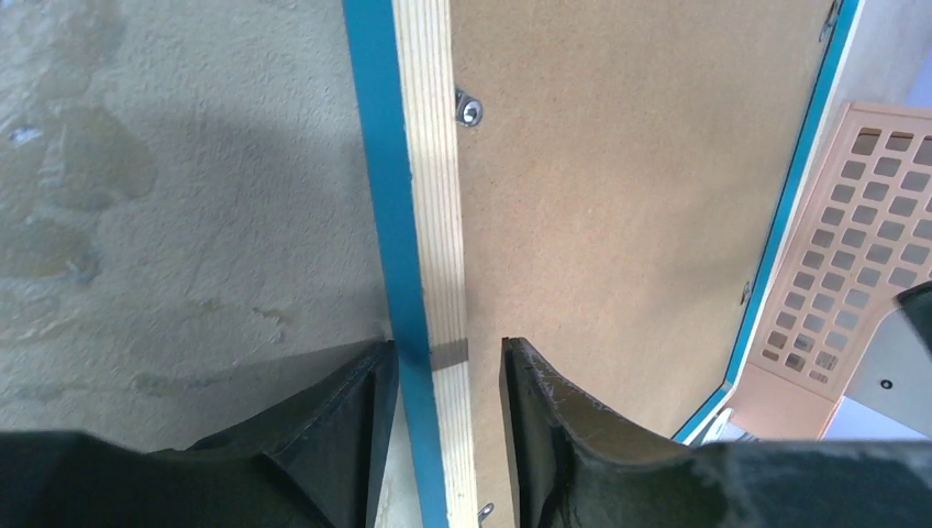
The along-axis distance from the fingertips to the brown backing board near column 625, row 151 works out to 8 cm.
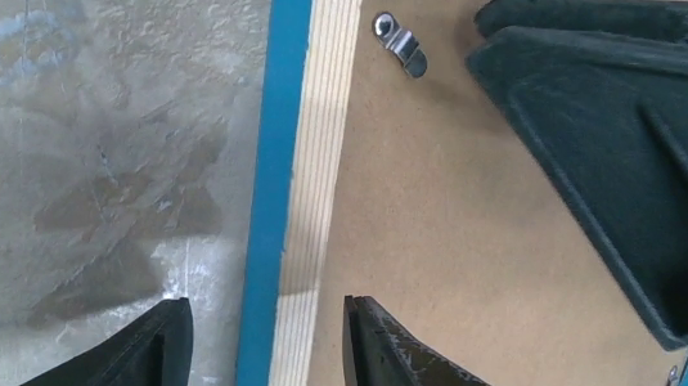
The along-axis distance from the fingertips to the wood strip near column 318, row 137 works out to 4 cm.
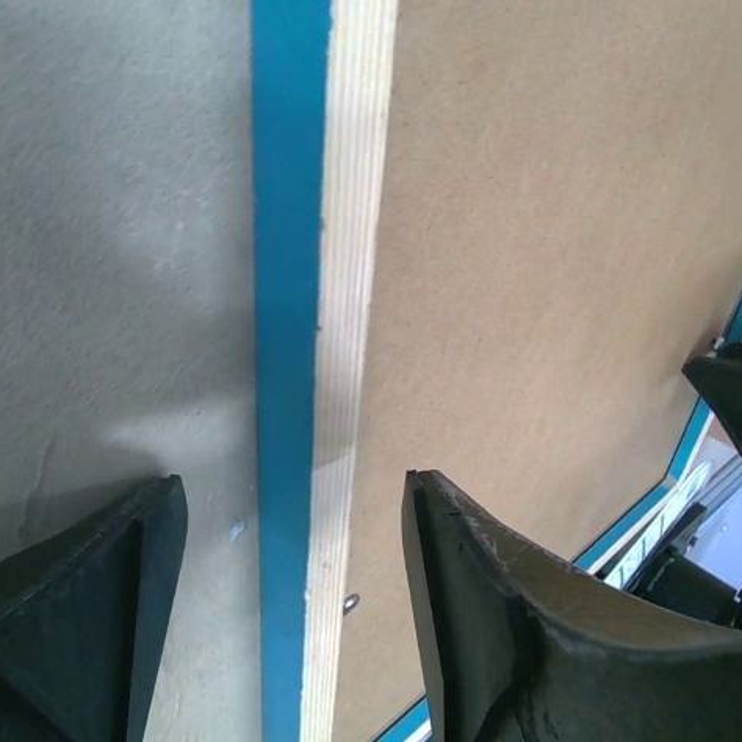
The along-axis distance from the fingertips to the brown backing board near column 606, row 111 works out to 11 cm.
